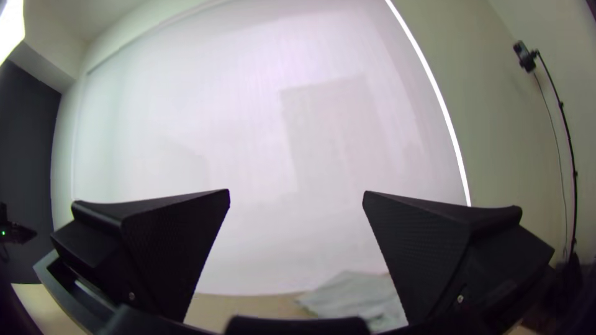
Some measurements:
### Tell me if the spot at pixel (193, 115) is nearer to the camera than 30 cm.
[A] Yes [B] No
B

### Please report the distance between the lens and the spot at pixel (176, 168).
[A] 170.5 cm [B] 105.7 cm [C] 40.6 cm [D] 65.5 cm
D

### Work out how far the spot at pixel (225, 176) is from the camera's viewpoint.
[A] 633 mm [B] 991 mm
A

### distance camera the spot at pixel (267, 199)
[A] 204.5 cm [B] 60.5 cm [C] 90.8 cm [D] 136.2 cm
B

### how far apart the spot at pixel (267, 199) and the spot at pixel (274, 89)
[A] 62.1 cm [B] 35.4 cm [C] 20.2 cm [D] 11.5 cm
B

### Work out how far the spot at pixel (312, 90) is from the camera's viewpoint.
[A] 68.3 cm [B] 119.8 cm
A

